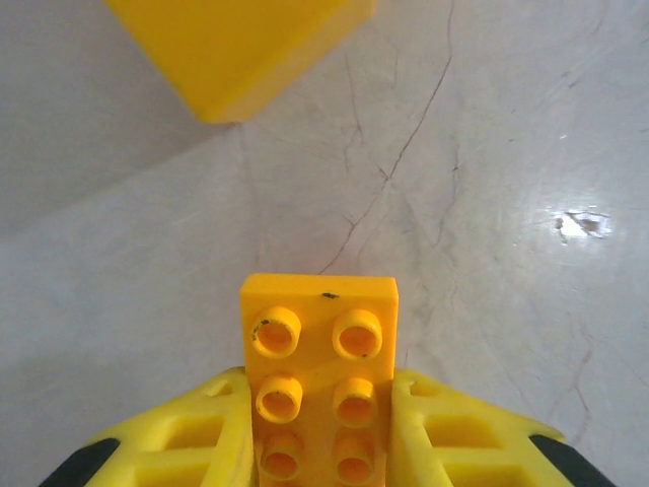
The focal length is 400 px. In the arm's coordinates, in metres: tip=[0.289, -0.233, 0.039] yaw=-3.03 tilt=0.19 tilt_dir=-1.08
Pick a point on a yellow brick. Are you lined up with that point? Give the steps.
Yellow brick: pixel (319, 334)
Spot straight below the gripper: (322, 395)
Gap right in the image ≈ 0.000 m
Gap up in the image ≈ 0.021 m
Image right, in the arm's axes = (cos(yaw), sin(yaw)) = (cos(-3.03), sin(-3.03)) = (-0.994, -0.111)
Image up, in the arm's axes = (-sin(yaw), cos(yaw)) = (0.111, -0.994)
Move = gap right · image right + gap up · image up = 0.000 · (-0.994, -0.111) + 0.021 · (0.111, -0.994) = (0.002, -0.021) m
New position = tip + move = (0.289, -0.233) + (0.002, -0.021) = (0.291, -0.254) m
Distance to move = √(0.002² + (-0.021)²) = 0.021 m
Lined up (within 0.02 m)? 0.021 ≥ 0.02, so no
